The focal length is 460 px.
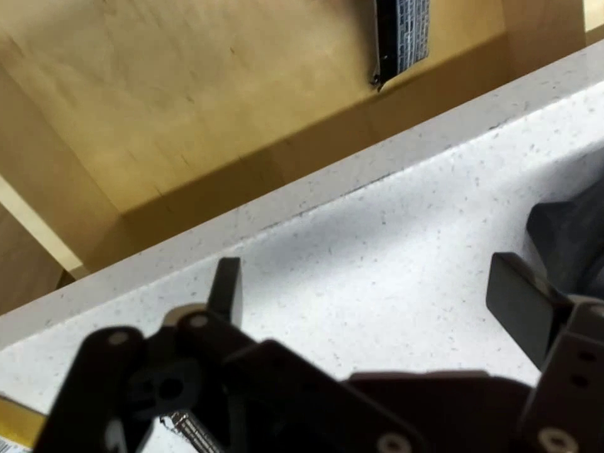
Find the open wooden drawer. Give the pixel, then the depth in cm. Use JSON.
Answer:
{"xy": [174, 106], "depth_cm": 34.4}

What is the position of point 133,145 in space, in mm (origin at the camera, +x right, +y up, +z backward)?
(-133, 64, -355)

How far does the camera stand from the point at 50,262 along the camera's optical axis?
383mm

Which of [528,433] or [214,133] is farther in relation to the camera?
[214,133]

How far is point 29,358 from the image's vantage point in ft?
0.842

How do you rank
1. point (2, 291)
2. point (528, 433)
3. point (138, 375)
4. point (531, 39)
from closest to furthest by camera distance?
point (528, 433), point (138, 375), point (531, 39), point (2, 291)

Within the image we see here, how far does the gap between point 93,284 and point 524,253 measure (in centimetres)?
25.2

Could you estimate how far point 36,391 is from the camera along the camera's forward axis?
0.272m

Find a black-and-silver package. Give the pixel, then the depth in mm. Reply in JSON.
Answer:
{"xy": [404, 38], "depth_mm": 314}

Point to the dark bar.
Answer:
(194, 433)

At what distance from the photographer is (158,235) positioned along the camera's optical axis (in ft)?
1.316

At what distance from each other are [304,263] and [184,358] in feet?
0.492

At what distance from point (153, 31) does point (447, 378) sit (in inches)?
11.97

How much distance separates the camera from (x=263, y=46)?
0.330 m

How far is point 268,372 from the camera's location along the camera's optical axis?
8.8 centimetres

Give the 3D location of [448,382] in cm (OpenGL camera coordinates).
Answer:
(2.9, -3.1, -9.4)

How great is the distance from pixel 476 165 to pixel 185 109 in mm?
218

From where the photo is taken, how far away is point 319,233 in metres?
0.241

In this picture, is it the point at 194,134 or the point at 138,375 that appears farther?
the point at 194,134

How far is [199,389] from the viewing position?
10.5cm
